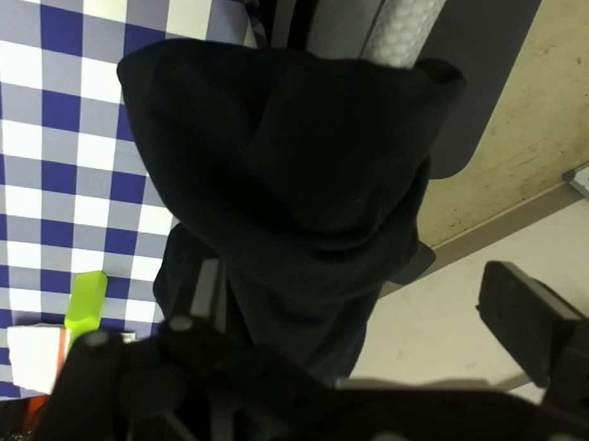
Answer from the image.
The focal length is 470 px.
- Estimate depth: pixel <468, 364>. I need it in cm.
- Somewhere near 133.7cm.
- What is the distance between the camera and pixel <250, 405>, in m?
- Approximately 0.086m.
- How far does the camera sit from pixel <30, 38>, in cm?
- I'd say 45.7cm.
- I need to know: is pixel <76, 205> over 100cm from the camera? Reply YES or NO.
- NO
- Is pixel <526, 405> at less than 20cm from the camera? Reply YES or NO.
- YES
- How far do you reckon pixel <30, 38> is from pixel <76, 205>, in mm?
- Best guess: 204mm.
